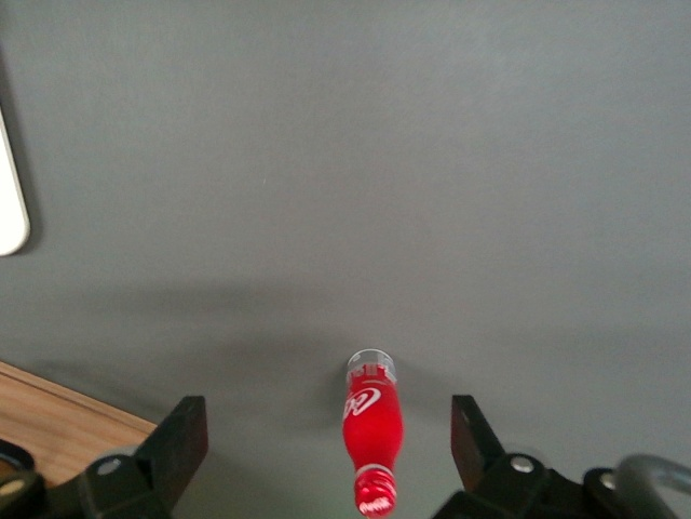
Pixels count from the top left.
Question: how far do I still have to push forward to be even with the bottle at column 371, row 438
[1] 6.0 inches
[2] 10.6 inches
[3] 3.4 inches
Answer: 1

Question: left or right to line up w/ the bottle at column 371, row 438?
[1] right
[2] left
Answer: 1

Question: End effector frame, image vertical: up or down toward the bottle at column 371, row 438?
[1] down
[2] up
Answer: 1

